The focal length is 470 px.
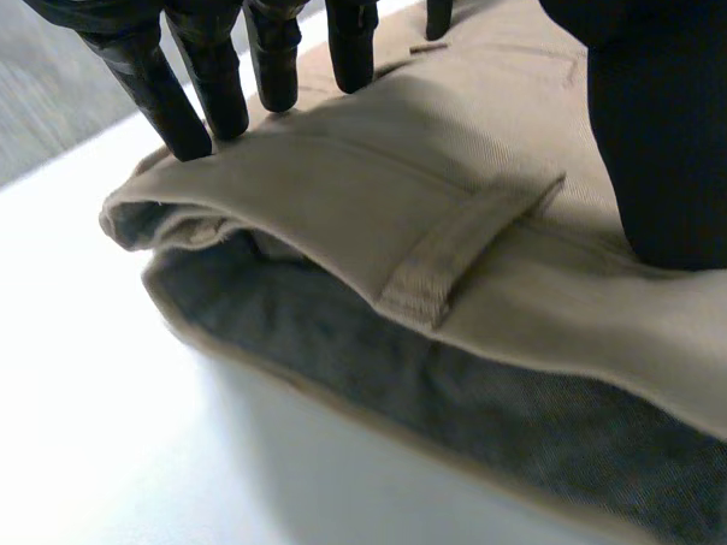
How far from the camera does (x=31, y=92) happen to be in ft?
1.73

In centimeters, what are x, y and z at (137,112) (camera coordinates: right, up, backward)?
(-28.6, 20.3, -59.9)

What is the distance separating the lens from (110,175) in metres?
0.39

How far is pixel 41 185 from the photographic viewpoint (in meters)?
0.46

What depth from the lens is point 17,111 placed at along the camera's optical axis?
1.720 feet

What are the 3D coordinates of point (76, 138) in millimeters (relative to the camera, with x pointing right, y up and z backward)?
(-344, 160, -566)

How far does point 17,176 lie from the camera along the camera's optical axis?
540 millimetres

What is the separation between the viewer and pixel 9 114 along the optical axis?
0.52m

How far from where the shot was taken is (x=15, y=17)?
502 millimetres

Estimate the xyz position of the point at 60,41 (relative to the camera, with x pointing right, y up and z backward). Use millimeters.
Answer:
(-340, 260, -532)

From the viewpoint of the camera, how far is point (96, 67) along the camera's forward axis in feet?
1.84

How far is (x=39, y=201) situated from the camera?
41.2 cm
